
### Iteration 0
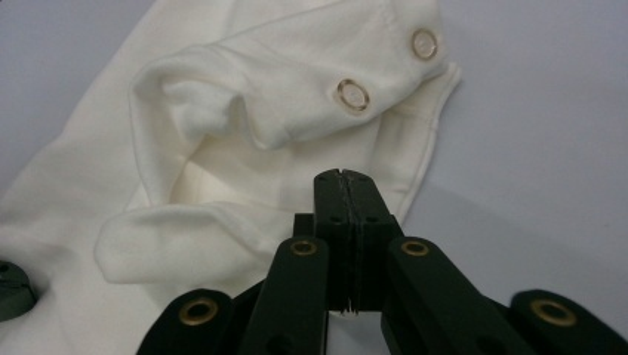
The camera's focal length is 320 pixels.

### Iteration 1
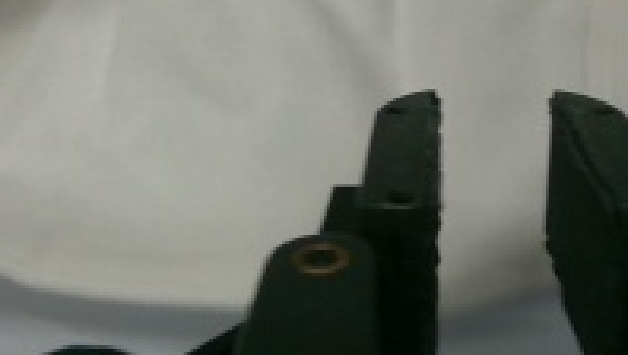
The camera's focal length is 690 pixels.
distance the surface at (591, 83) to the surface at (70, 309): 10.5cm
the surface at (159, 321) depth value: 12.2cm
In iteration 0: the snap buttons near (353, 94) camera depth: 11.6cm
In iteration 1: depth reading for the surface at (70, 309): 12.7cm
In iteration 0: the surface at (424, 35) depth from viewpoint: 12.3cm
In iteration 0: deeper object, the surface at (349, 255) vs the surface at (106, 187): the surface at (106, 187)
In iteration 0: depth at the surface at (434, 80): 12.9cm
